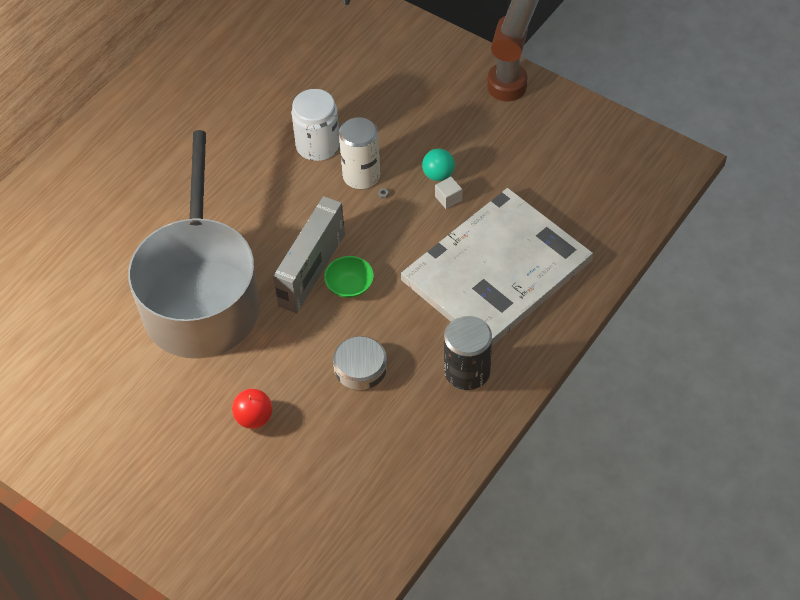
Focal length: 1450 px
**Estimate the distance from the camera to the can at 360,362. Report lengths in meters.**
2.3 metres

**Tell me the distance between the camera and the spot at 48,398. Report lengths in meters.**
2.3 metres

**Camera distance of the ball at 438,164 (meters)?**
2.5 metres

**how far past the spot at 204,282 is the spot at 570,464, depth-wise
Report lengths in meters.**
0.8 metres

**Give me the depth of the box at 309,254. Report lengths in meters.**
2.3 metres

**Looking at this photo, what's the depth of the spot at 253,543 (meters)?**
2.2 metres

